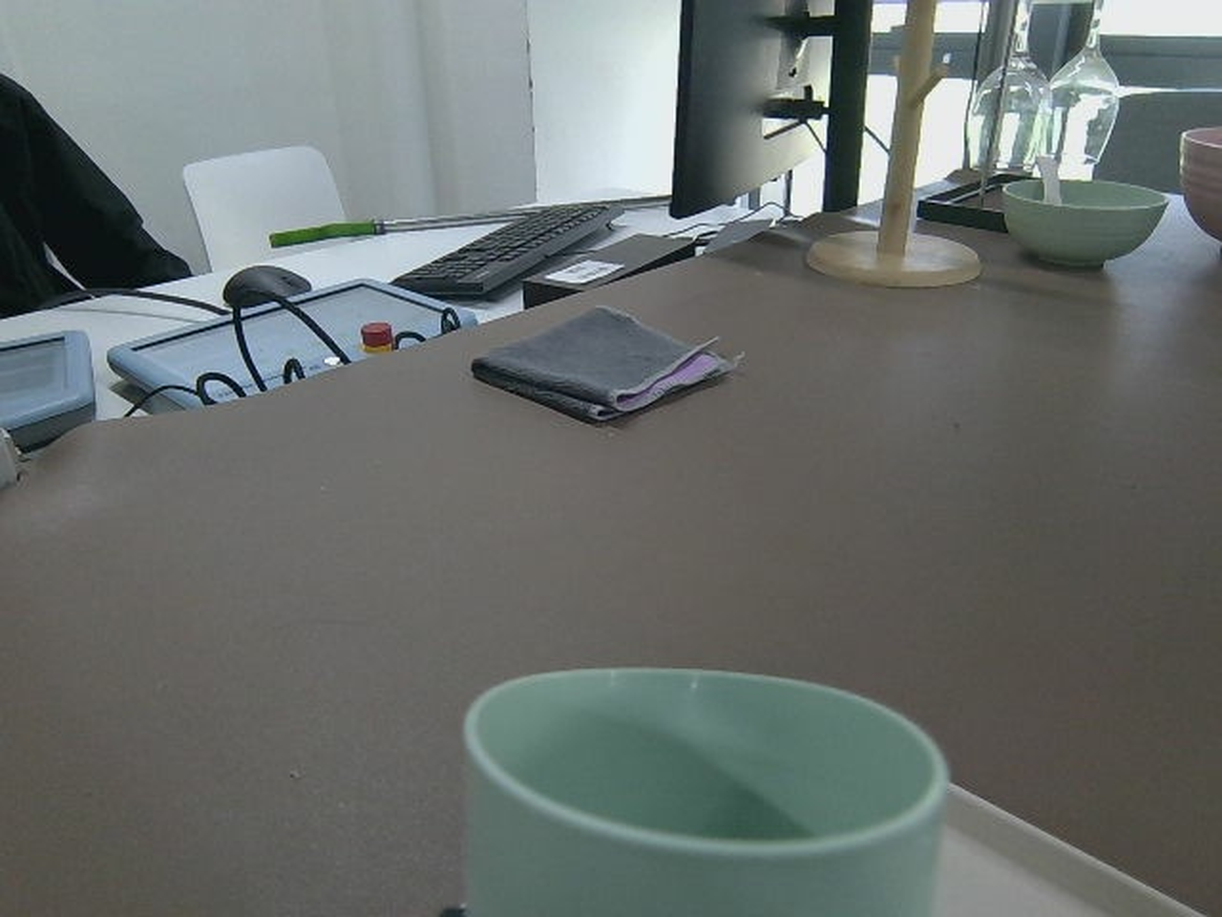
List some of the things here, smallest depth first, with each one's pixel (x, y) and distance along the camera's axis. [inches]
light green cup: [629, 791], 6.7 in
white tray: [991, 862], 9.6 in
gray folded cloth: [600, 363], 22.1 in
light green bowl: [1096, 222], 29.1 in
pink bowl: [1201, 148], 30.3 in
wooden mug stand: [890, 255], 31.0 in
black computer monitor: [755, 77], 35.6 in
clear glass carafe: [1009, 117], 38.2 in
clear glass carafe: [1085, 94], 38.3 in
black computer mouse: [252, 285], 42.6 in
black keyboard: [508, 253], 46.0 in
white chair: [239, 199], 79.4 in

